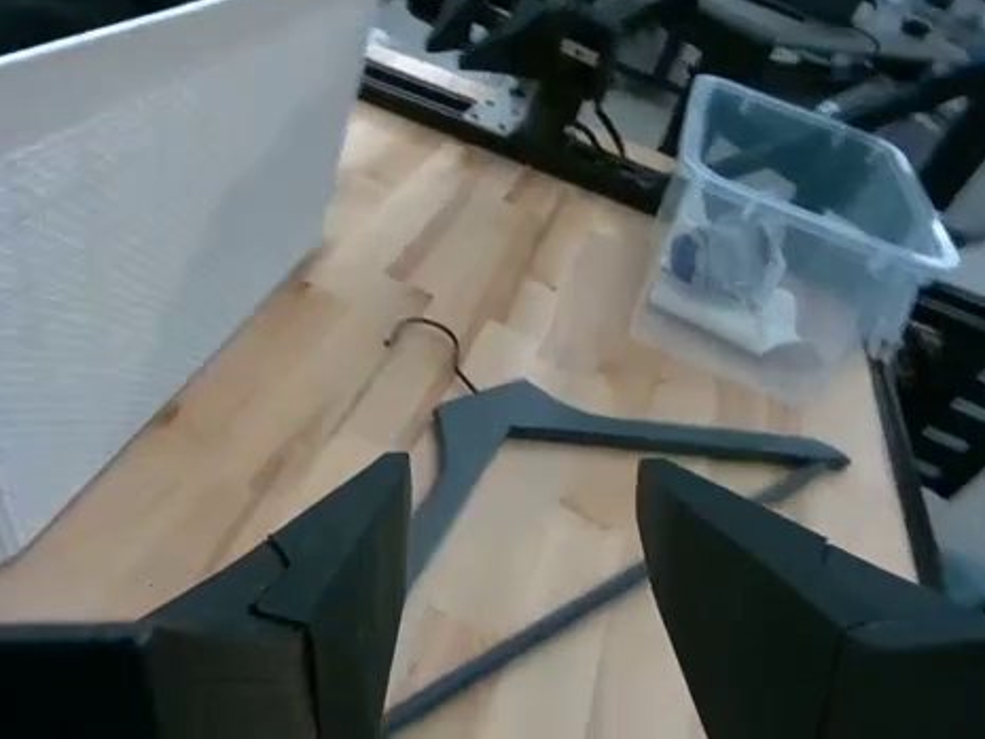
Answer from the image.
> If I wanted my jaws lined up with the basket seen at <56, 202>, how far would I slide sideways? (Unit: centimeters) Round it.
left: 14 cm
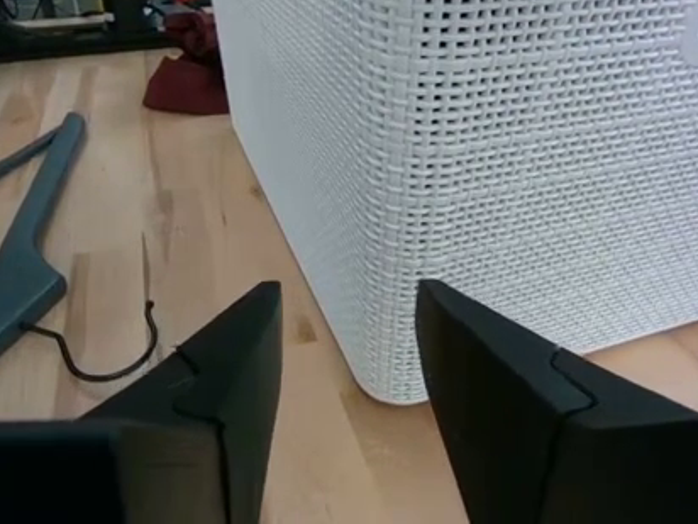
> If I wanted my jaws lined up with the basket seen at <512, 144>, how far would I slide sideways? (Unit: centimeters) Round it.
right: 5 cm
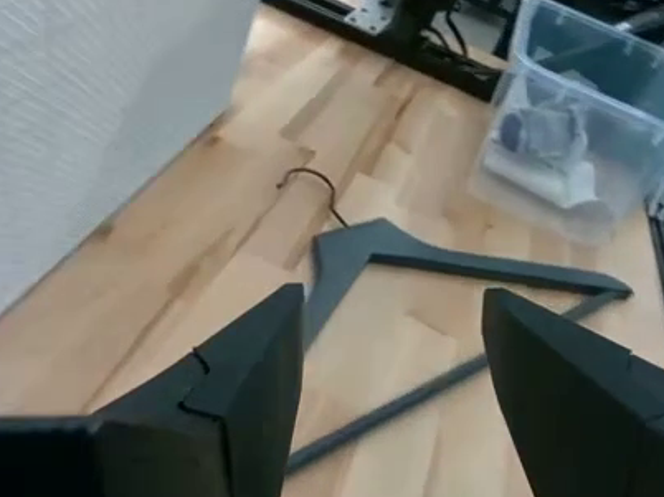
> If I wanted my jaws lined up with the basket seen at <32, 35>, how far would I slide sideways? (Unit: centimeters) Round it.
left: 14 cm
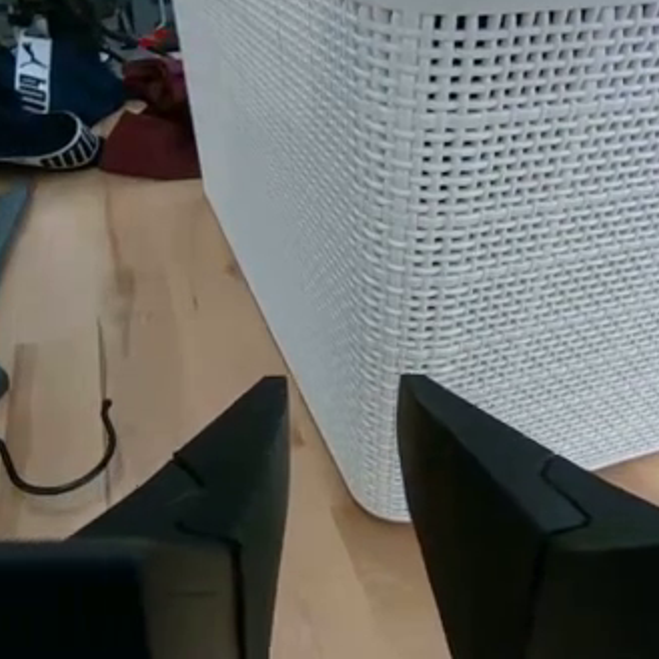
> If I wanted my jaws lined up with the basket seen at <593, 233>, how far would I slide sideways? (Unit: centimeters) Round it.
right: 8 cm
